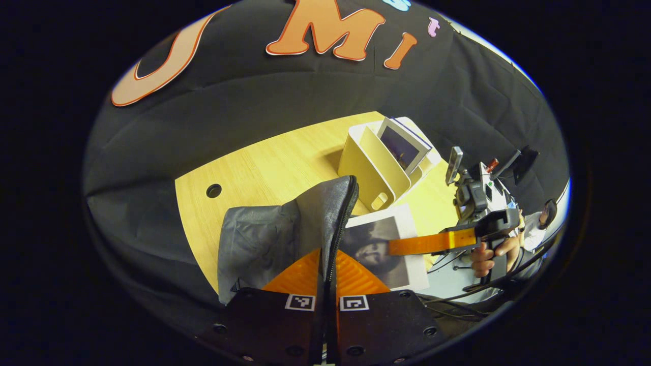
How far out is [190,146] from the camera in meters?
0.371

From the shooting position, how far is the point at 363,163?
1.376 ft

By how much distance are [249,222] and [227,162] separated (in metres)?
0.296

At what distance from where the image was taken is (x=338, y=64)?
409 mm

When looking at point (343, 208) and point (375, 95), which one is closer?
point (343, 208)

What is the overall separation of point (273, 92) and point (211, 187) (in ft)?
1.296

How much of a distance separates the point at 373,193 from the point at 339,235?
0.334 m

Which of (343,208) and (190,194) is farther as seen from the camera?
(190,194)

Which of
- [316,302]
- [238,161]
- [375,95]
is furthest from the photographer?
[375,95]

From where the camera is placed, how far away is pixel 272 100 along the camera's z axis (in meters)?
0.432

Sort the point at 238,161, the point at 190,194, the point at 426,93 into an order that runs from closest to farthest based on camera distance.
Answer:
the point at 190,194
the point at 238,161
the point at 426,93

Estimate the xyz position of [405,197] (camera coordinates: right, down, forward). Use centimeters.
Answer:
(28.9, 4.5, 53.8)

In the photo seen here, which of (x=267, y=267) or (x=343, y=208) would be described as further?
(x=267, y=267)

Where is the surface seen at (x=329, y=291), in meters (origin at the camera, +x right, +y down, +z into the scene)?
(0.002, 0.068, 0.076)

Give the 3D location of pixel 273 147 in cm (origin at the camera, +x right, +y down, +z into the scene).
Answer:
(-19.8, -17.1, 58.2)

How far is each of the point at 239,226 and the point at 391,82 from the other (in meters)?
0.966

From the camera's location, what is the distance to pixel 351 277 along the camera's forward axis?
3.56 inches

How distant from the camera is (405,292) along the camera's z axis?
0.060m

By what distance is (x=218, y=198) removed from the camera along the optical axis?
423 mm

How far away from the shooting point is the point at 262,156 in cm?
54.8

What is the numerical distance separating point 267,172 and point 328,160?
0.734 ft

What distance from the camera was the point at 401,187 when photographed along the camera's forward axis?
432 mm

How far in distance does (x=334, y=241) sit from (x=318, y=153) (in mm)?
516
